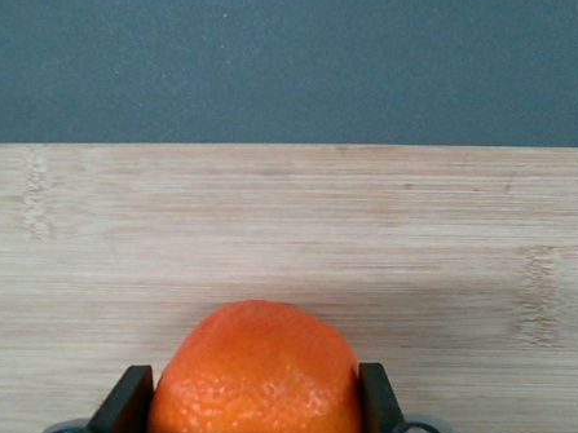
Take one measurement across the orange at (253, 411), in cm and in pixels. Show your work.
True size ≈ 6.0 cm
Edge pixels: (150, 411), (360, 411)
Size in the image = 360 − 150 = 210 px
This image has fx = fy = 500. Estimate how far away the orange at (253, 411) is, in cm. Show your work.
Distance from the camera = focal length × true size / size in the image = 500 × 6.0 / 210 = 14.3 cm
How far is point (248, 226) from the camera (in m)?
0.182
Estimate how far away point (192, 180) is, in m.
0.181
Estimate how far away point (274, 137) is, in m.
0.192
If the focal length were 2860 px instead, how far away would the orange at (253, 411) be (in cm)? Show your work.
Distance from the camera = focal length × true size / size in the image = 2860 × 6.0 / 210 = 81.7 cm
